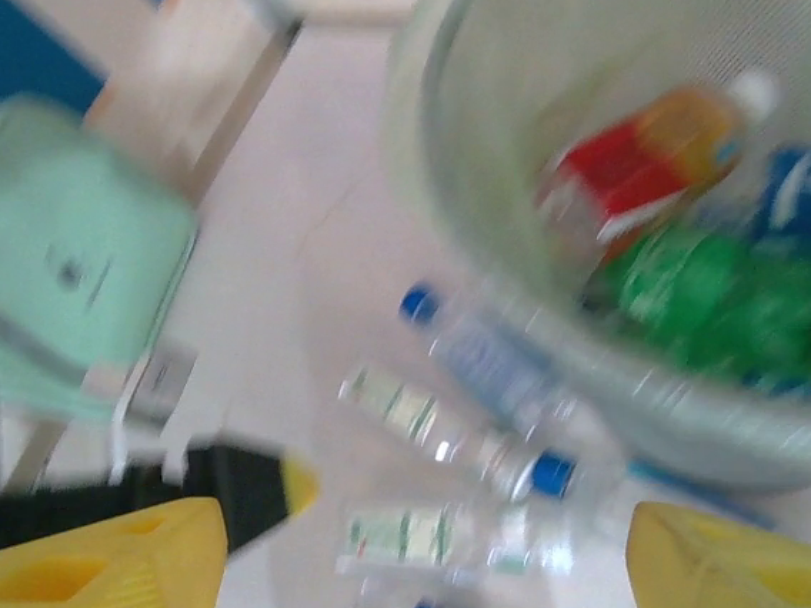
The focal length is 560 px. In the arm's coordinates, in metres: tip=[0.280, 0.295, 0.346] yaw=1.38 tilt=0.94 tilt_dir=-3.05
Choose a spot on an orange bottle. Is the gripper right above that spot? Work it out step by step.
Orange bottle: at (651, 163)
Spot straight below the gripper: (597, 566)
Gap right in the picture ≈ 0.061 m
Gap up in the picture ≈ 0.180 m
Picture right, in the arm's axes = (cos(yaw), sin(yaw)) = (cos(1.38), sin(1.38)) = (0.190, 0.982)
Picture up, in the arm's axes = (-sin(yaw), cos(yaw)) = (-0.982, 0.190)
Move = gap right × picture right + gap up × picture up = 0.061 × (0.190, 0.982) + 0.180 × (-0.982, 0.190) = (-0.165, 0.094) m
Goal = tip + move = (0.280, 0.295) + (-0.165, 0.094) = (0.115, 0.389) m
Length of the move = √((-0.165)² + 0.094²) = 0.190 m
Lined up (within 0.02 m)? 0.190 ≥ 0.02, so no
